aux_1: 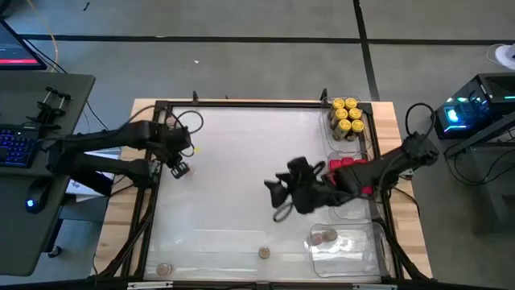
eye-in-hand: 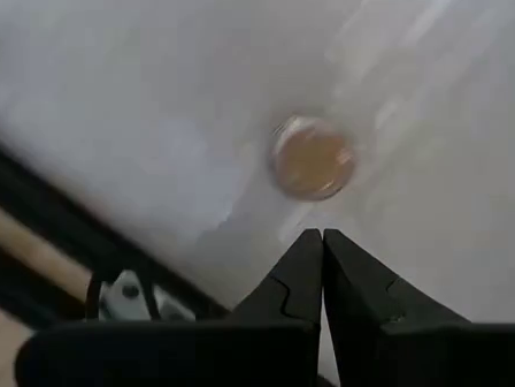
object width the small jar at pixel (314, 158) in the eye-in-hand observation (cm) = 5
